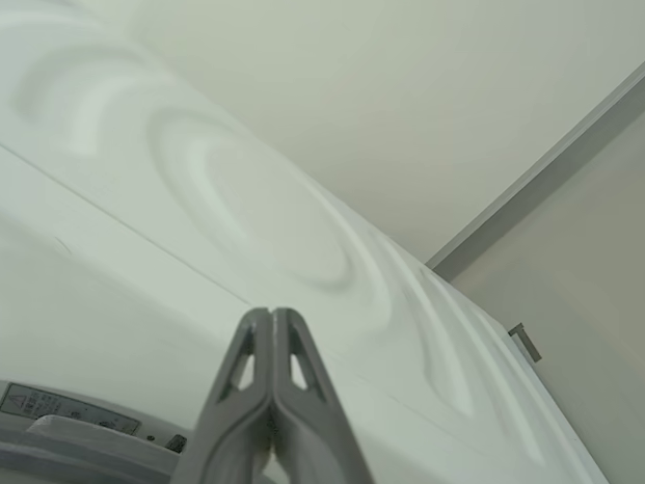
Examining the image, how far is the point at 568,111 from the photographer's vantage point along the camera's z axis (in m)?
0.809

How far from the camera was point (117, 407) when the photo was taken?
227 millimetres

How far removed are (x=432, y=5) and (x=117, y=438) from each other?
2.275ft

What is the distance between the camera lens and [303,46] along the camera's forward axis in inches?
29.55

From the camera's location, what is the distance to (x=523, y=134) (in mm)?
815

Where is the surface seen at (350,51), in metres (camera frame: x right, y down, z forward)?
(0.035, -0.257, 0.755)

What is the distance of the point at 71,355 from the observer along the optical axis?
8.54 inches

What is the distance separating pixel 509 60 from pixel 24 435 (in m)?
0.759

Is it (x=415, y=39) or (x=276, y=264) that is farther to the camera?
(x=415, y=39)

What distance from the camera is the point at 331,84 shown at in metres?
0.772

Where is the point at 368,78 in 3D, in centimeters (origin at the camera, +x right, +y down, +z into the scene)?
(6.0, -22.5, 77.1)

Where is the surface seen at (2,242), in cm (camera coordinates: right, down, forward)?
(-13.1, -0.1, 19.6)

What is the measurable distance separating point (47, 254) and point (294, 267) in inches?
7.06

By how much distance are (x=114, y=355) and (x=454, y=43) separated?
67.9 centimetres

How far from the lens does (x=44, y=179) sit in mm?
222

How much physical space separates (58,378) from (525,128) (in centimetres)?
75.4

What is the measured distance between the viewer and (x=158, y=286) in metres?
0.220

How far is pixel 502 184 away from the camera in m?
0.849

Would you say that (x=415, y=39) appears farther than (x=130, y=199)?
Yes

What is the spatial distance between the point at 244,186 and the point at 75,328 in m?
0.229
